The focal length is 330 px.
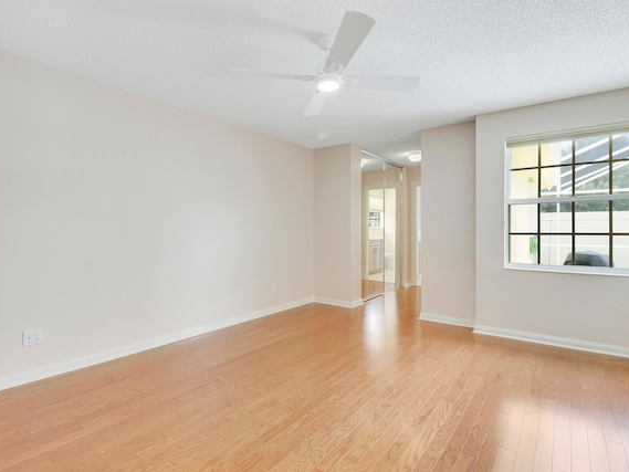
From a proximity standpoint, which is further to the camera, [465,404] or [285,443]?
[465,404]

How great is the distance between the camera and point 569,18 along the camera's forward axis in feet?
6.79

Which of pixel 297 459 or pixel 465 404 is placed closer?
pixel 297 459

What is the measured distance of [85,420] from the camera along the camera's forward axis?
2014 millimetres

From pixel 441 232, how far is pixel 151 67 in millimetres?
3578

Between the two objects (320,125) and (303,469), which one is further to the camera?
(320,125)

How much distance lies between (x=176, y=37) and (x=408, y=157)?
4.44m

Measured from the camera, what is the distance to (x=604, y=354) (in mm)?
3145

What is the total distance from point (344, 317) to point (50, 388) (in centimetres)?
311

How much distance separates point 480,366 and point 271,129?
3488mm

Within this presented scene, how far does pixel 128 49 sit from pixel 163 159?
1171 millimetres

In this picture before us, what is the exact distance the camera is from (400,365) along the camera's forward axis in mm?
2882

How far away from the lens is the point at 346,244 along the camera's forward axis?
5067mm

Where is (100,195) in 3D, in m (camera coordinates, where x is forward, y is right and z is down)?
(2.88, -1.90, -0.36)

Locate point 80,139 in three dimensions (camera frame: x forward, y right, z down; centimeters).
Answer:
(276, -198, -81)

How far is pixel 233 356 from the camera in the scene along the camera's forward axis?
307cm

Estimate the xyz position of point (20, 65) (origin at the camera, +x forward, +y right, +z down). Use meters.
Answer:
(2.44, -2.22, -1.28)

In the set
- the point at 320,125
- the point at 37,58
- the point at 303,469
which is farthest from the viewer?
the point at 320,125

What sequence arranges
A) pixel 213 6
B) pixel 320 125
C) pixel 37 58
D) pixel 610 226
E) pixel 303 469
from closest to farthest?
pixel 303 469
pixel 213 6
pixel 37 58
pixel 610 226
pixel 320 125

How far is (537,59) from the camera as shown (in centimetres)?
254

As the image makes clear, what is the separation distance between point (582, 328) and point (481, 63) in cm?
264

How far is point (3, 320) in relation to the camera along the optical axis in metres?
2.36

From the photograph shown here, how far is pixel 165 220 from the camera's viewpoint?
3.38 meters
